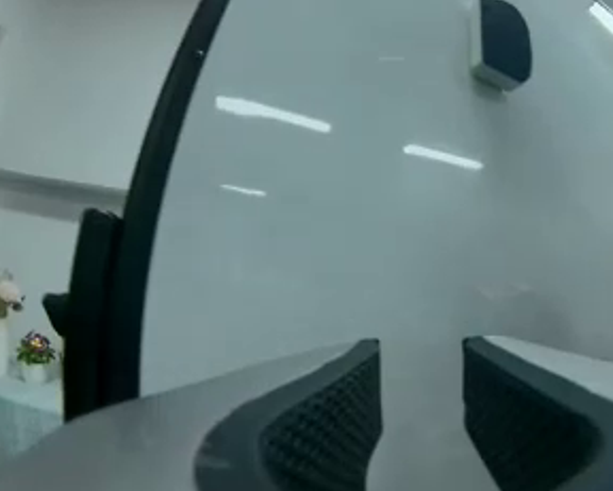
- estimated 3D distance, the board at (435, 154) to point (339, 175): 8.4 centimeters.
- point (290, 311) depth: 19.9 centimeters.
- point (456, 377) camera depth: 20.9 centimeters.
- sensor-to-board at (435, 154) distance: 23.2 centimeters.
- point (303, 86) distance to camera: 22.0 centimeters.
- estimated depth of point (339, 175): 21.6 centimeters.
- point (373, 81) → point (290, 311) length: 18.2 centimeters.
